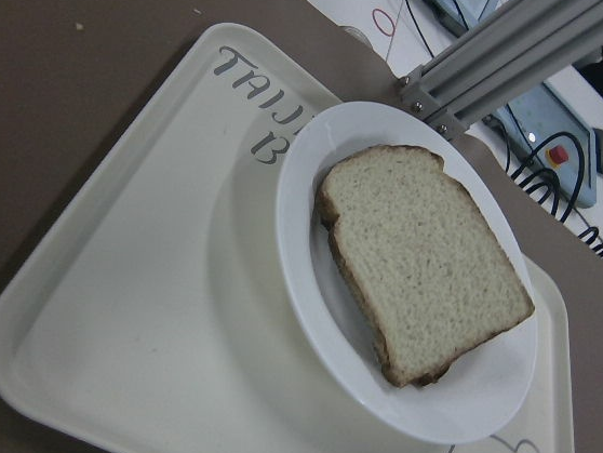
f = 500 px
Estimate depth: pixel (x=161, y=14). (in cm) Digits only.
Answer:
31.7
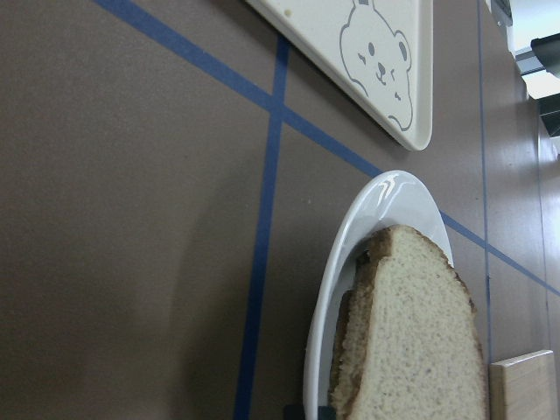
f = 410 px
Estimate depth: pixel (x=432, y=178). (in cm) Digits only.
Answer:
38.7
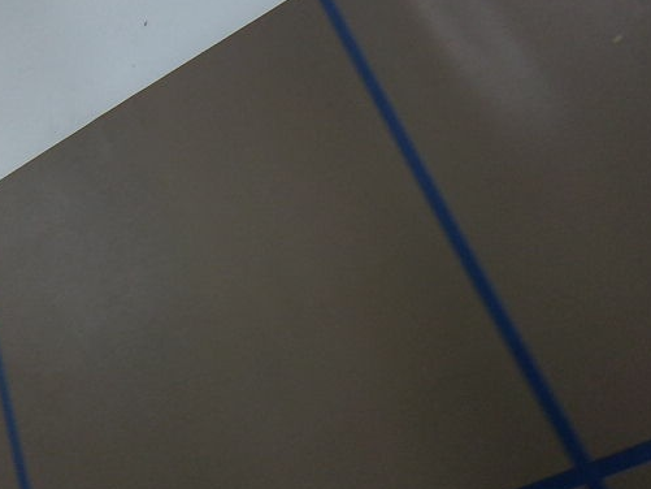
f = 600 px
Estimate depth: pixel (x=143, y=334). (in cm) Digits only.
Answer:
48.2
